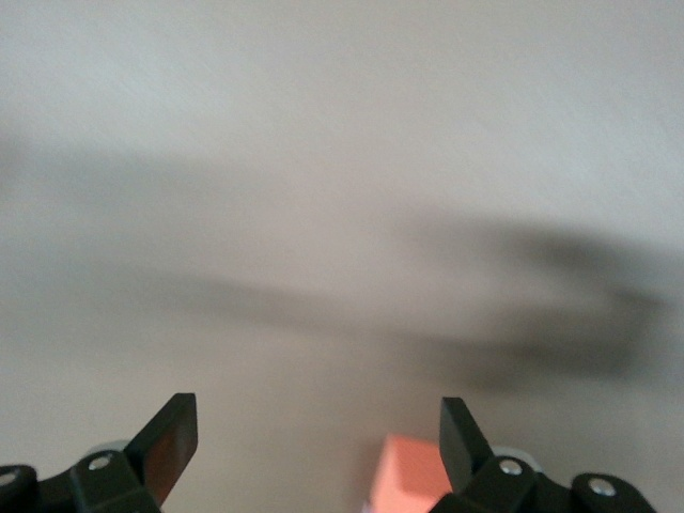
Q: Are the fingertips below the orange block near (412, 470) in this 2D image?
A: No.
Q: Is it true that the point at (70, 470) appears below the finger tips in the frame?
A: Yes.
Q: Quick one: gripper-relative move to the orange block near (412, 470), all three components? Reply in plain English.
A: The displacement from the fingertips to the orange block near (412, 470) in the end-effector frame is 51 millimeters to the right, 75 millimeters down and 84 millimeters forward.
